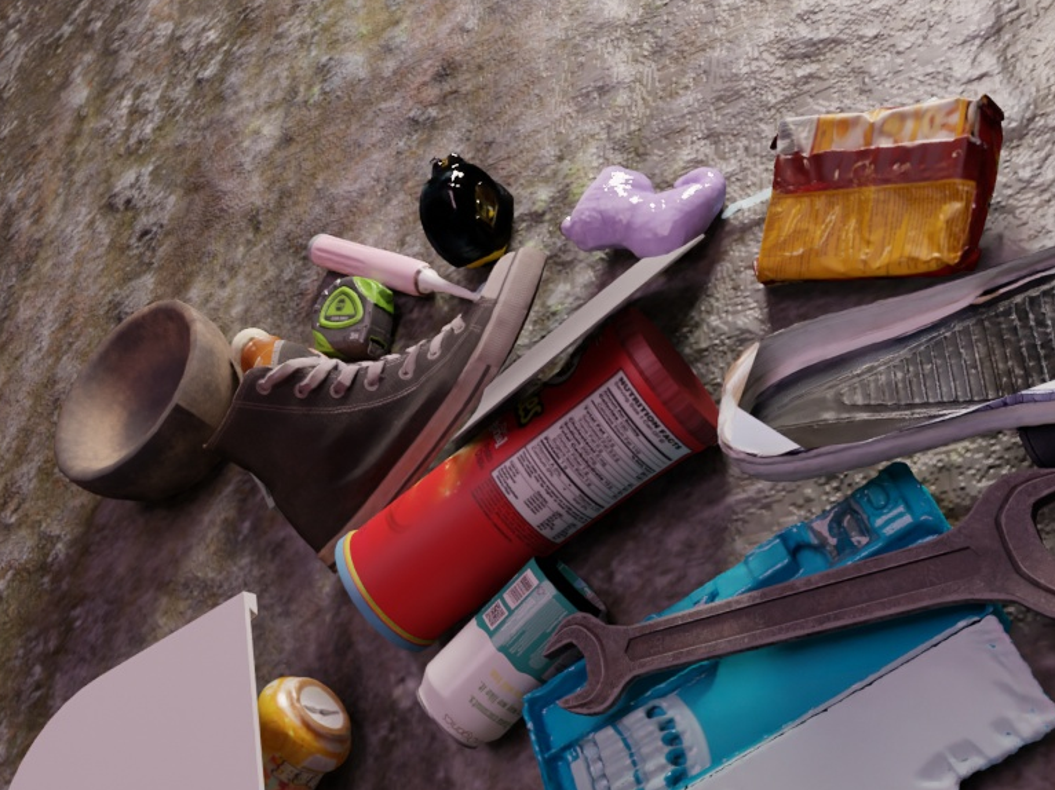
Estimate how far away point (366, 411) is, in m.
0.730
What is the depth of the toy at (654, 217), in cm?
78.3
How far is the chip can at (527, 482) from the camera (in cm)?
69.7
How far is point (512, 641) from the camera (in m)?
0.640
